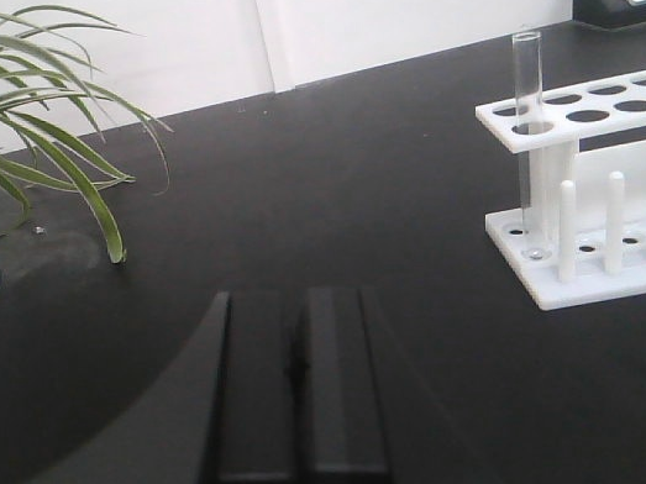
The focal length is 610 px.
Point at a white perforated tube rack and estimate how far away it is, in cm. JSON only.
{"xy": [616, 229], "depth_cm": 36.5}
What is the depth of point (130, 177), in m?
0.661
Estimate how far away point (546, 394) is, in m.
0.304
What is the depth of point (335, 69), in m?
0.868
